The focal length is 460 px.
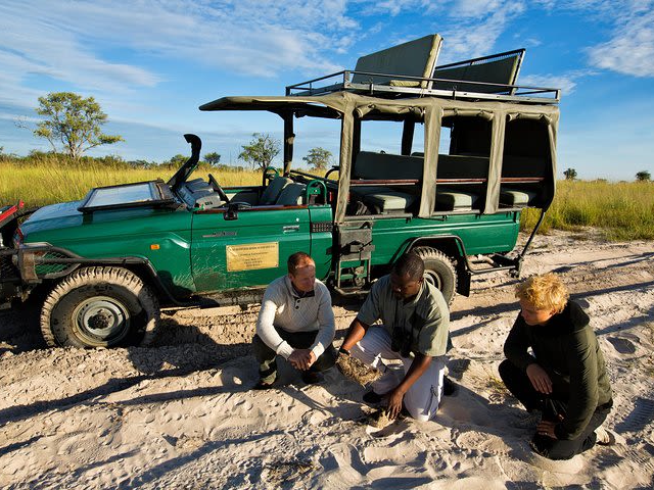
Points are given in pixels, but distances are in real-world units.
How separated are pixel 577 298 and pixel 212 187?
504 cm

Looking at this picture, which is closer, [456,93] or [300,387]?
[300,387]

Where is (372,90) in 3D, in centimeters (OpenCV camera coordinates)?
(47, -160, 478)

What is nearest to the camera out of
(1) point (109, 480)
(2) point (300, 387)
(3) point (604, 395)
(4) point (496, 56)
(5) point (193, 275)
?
(1) point (109, 480)

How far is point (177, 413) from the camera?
320 centimetres

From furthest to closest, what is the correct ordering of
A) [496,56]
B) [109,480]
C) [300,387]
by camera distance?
[496,56], [300,387], [109,480]

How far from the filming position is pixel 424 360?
3219 millimetres

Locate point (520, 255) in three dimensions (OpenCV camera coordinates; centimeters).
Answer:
(247, 14, 595)

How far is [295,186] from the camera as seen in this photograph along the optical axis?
5.06 metres

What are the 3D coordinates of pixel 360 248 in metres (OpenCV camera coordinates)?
(0.35, 0.04, 4.94)

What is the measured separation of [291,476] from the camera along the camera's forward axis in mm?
2599

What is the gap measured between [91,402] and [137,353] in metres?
0.82

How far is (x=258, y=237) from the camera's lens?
4.54 metres

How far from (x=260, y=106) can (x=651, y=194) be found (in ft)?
52.3

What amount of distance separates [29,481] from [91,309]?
190 cm

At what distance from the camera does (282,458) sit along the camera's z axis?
2.76m

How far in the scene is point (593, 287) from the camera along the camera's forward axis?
706 centimetres

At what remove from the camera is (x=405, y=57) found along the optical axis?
585 centimetres

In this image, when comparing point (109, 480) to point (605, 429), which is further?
point (605, 429)

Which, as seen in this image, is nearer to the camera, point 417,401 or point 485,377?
point 417,401

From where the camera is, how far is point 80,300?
411cm

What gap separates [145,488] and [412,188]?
4.54 meters

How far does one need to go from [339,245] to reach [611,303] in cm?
380
